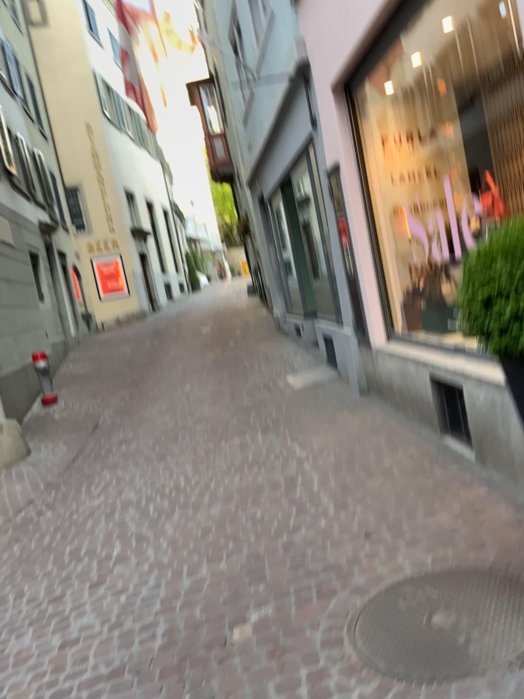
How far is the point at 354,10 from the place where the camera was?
400 cm

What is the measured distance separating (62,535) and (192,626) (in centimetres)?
205

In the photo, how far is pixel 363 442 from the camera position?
4607mm

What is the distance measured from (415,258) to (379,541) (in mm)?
2185

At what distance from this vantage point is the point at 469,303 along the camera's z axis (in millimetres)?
1918

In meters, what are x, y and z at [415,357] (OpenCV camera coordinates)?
(1.06, 0.06, 4.46)

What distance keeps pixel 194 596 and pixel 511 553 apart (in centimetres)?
143

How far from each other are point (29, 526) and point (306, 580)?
9.42 ft

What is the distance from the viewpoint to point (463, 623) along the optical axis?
2.32 metres

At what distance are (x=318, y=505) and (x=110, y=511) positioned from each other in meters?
1.75

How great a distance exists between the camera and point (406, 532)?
3100 mm

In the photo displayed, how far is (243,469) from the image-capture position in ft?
15.5

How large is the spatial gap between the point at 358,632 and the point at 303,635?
21 cm

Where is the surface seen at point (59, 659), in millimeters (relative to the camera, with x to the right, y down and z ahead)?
(-884, 1350, 2857)

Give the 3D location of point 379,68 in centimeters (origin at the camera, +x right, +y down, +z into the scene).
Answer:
(82, -197, 448)

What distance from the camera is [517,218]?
5.98 ft

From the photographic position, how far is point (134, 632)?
289cm

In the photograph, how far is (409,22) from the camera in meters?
3.81
